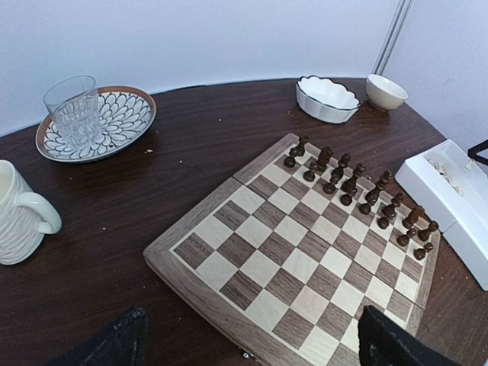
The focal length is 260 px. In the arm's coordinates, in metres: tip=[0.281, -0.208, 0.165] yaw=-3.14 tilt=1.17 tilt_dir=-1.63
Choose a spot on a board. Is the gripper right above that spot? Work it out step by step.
Board: at (280, 264)
Going straight down, the gripper lands at: (229, 357)
Gap right in the picture ~ 0.045 m
Gap up in the picture ~ 0.091 m
Picture right, in the arm's axes = (cos(yaw), sin(yaw)) = (cos(-3.14), sin(-3.14)) = (-1.000, -0.002)
Picture up, in the arm's axes = (-sin(yaw), cos(yaw)) = (0.002, -1.000)
Move = gap right * picture right + gap up * picture up = 0.045 * (-1.000, -0.002) + 0.091 * (0.002, -1.000) = (-0.045, -0.091) m
Target = tip + move = (0.281, -0.208) + (-0.045, -0.091) = (0.236, -0.299) m
Distance to move = sqrt((-0.045)**2 + (-0.091)**2) = 0.102 m
Lined up (within 0.02 m)? 0.102 >= 0.02, so no
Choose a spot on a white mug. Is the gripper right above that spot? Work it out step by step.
White mug: at (27, 216)
Going straight down, the gripper lands at: (229, 357)
Gap right in the picture ~ -0.238 m
Gap up in the picture ~ 0.094 m
Picture right, in the arm's axes = (cos(yaw), sin(yaw)) = (cos(-3.14), sin(-3.14)) = (-1.000, -0.002)
Picture up, in the arm's axes = (-sin(yaw), cos(yaw)) = (0.002, -1.000)
Move = gap right * picture right + gap up * picture up = -0.238 * (-1.000, -0.002) + 0.094 * (0.002, -1.000) = (0.238, -0.094) m
Target = tip + move = (0.281, -0.208) + (0.238, -0.094) = (0.519, -0.302) m
Distance to move = sqrt(0.238**2 + (-0.094)**2) = 0.256 m
Lined up (within 0.02 m)? 0.256 >= 0.02, so no
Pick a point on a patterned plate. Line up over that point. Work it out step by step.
Patterned plate: at (127, 108)
Going straight down, the gripper lands at: (229, 357)
Gap right in the picture ~ -0.209 m
Gap up in the picture ~ 0.356 m
Picture right, in the arm's axes = (cos(yaw), sin(yaw)) = (cos(-3.14), sin(-3.14)) = (-1.000, -0.002)
Picture up, in the arm's axes = (-sin(yaw), cos(yaw)) = (0.002, -1.000)
Move = gap right * picture right + gap up * picture up = -0.209 * (-1.000, -0.002) + 0.356 * (0.002, -1.000) = (0.210, -0.356) m
Target = tip + move = (0.281, -0.208) + (0.210, -0.356) = (0.491, -0.564) m
Distance to move = sqrt(0.210**2 + (-0.356)**2) = 0.413 m
Lined up to begin with (within 0.02 m)? 0.413 >= 0.02, so no
